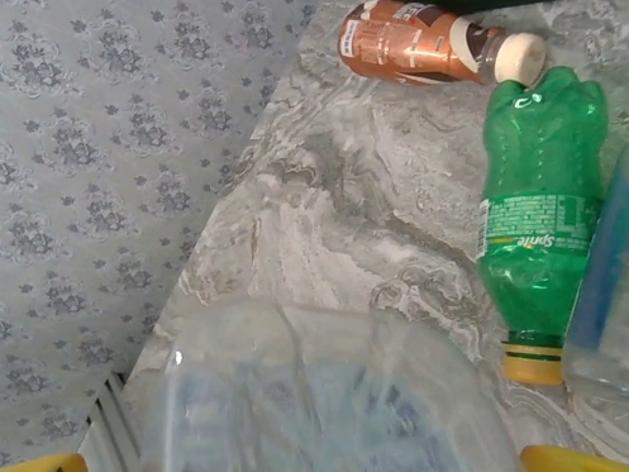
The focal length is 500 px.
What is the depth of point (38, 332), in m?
0.605
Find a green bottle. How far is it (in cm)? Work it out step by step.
Position in the image: (544, 130)
Endpoints: (531, 382), (548, 71)
Size in the image = √((548 − 531)² + (382 − 71)²) = 311 px
Physical size ≈ 16.0 cm
Depth = focal length × physical size / size in the image = 500 × 16.0 / 311 = 25.7 cm
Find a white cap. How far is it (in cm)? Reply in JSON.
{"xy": [522, 52], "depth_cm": 31.2}
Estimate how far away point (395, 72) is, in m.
0.391
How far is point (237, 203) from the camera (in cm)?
57.2
